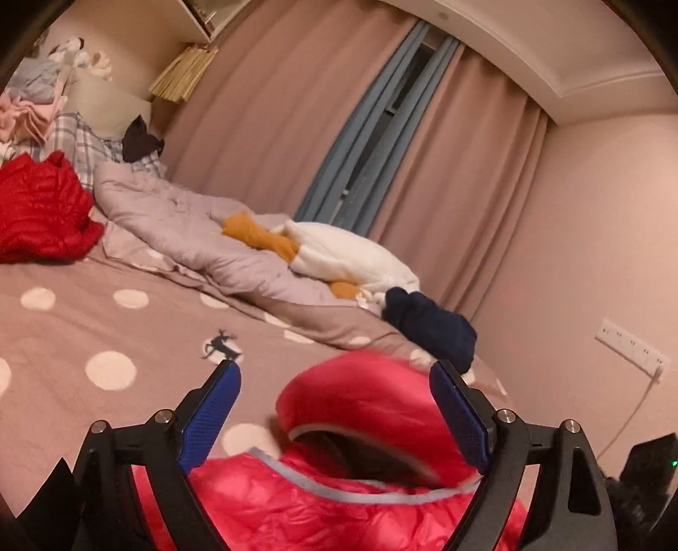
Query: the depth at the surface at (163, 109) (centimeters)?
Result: roughly 104.4 cm
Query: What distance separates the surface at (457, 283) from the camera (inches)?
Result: roughly 59.0 in
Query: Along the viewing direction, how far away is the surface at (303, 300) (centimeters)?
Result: roughly 56.2 cm
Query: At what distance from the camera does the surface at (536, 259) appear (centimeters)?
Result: roughly 117.2 cm
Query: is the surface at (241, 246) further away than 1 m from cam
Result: no
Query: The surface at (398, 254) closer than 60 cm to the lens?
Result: no
